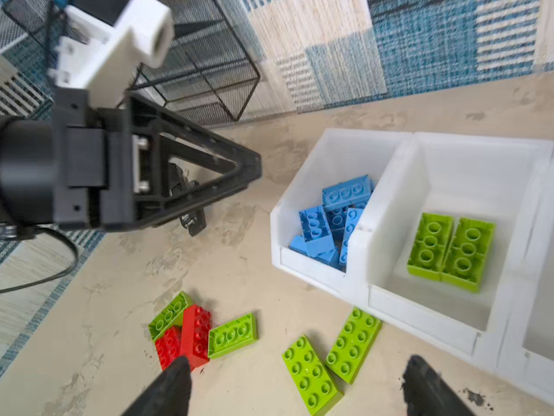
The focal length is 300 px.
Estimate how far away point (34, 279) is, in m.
0.636
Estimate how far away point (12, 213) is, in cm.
15.3
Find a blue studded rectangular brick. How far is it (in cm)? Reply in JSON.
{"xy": [351, 193], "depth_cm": 37.6}
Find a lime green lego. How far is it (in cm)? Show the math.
Pixel: (321, 395)
Edge pixels: (296, 386), (325, 367)
Span in the image = √((325 − 296)² + (386 − 367)²) = 35 px
Actual span ≈ 3.3 cm
Depth = focal length × actual span ÷ span in the image = 300 × 3.3 ÷ 35 = 28.3 cm
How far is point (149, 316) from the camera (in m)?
0.460
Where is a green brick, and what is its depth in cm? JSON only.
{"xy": [345, 358], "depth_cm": 28.8}
